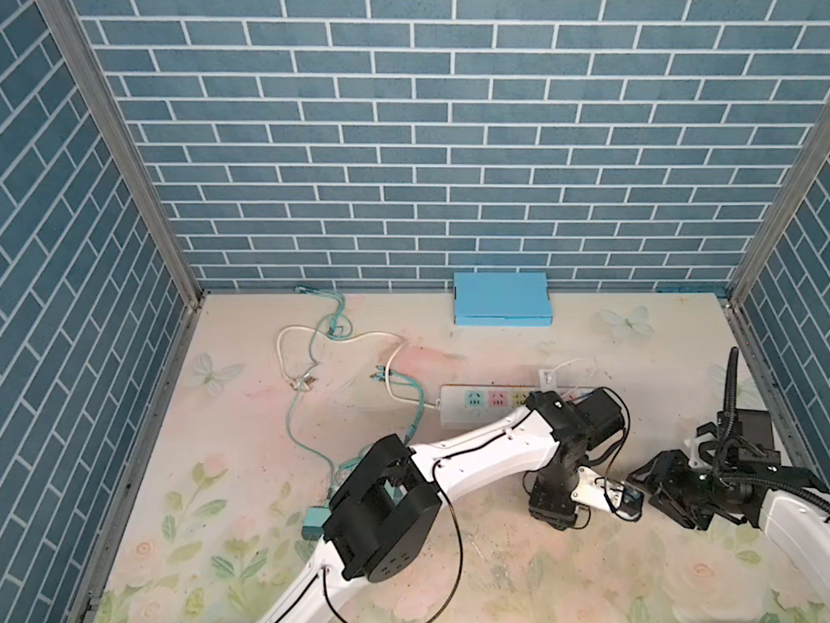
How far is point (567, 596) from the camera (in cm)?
84.6
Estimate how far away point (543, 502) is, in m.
0.81
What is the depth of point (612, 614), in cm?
82.7
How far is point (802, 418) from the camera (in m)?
1.07
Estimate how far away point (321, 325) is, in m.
1.18
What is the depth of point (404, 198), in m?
1.10
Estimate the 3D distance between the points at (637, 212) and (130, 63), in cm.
92.4
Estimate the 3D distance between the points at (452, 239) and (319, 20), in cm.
46.7
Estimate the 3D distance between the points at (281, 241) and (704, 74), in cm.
82.9
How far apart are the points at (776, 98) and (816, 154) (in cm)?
13.6
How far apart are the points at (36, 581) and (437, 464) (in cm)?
63.8
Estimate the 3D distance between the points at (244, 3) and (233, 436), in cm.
69.6
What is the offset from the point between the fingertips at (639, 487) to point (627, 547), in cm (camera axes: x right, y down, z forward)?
-1.3, 9.7, 1.4
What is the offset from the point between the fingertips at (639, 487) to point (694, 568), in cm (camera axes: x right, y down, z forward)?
8.3, 12.2, -0.4
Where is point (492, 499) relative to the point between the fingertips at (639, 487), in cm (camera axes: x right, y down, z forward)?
-22.0, 3.5, 6.2
